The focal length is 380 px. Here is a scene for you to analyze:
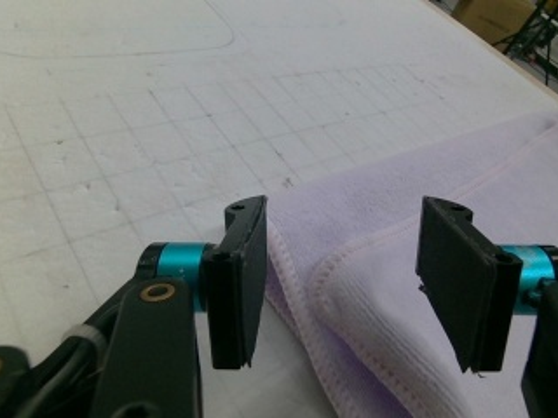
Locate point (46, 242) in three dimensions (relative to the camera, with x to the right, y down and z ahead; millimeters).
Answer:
(-75, 11, 129)

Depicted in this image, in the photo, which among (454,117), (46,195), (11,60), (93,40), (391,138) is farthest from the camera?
(454,117)

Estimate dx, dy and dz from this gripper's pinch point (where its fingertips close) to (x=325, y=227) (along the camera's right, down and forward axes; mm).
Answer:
(2, 0, 49)

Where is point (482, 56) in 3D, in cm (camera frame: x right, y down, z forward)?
(22.7, -17.0, 40.4)

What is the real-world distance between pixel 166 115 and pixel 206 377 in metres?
0.123

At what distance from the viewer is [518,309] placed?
7.3 centimetres

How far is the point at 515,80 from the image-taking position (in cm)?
38.8

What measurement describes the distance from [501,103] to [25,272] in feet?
1.218

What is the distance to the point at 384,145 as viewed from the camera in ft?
0.747

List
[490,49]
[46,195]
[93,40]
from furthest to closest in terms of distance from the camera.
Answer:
[490,49] → [93,40] → [46,195]

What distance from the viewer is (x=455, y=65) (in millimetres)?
359

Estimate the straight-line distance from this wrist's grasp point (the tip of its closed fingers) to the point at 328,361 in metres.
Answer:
0.036

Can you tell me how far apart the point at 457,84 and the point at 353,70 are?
116mm

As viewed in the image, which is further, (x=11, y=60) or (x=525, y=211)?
(x=525, y=211)

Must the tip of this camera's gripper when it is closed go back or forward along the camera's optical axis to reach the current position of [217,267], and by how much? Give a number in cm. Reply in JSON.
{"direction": "back", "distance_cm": 4.1}

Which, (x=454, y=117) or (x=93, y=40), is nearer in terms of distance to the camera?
(x=93, y=40)

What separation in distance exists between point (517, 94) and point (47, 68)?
392 mm

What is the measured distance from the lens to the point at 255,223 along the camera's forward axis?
88mm

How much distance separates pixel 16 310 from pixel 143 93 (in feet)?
0.383

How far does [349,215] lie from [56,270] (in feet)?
0.377

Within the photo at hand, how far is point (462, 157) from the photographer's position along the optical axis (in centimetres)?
24.4

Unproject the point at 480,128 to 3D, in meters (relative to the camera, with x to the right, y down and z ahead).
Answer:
(0.158, -0.064, 0.284)

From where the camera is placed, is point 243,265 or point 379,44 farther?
point 379,44

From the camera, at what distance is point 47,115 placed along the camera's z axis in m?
0.164

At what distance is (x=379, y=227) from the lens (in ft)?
0.568

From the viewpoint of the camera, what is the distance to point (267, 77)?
236 millimetres

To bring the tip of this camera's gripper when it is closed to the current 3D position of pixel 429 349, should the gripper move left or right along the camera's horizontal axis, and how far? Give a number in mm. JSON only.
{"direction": "right", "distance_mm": 24}
